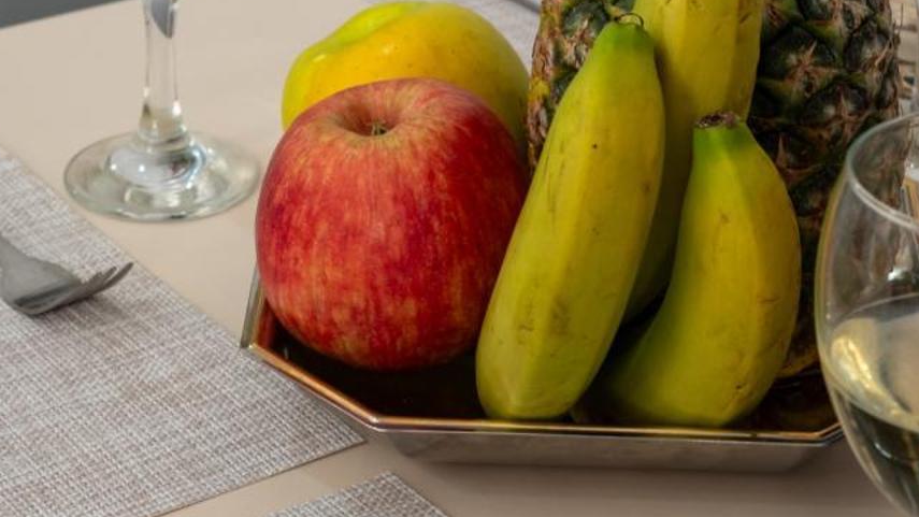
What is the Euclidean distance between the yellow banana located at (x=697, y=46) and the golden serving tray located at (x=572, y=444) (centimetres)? 12.4 cm
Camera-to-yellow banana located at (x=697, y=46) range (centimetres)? 106.1 cm
